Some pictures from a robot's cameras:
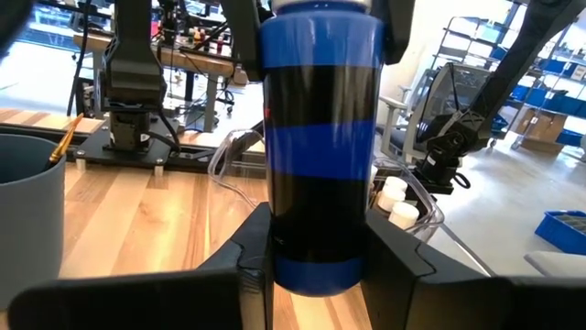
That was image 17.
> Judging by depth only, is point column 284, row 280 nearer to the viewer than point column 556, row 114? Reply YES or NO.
YES.
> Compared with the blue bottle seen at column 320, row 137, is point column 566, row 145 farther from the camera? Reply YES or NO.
YES.
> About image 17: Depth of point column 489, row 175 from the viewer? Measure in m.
Roughly 3.51 meters.
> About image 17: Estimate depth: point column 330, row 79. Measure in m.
Roughly 0.07 meters.
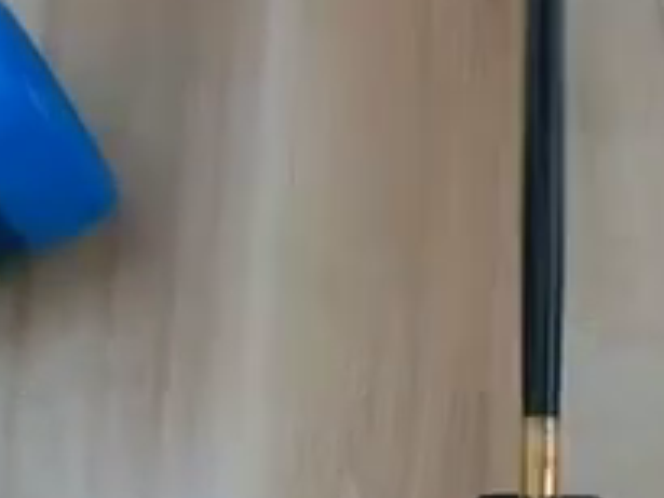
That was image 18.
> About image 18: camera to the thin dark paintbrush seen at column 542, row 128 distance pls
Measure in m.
Roughly 0.16 meters.
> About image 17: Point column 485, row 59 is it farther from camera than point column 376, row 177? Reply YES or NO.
YES.
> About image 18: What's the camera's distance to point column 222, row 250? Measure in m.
Roughly 0.16 meters.
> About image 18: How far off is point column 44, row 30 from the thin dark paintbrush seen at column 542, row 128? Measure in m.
Roughly 0.08 meters.
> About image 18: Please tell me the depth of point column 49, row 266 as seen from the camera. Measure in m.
Roughly 0.16 meters.
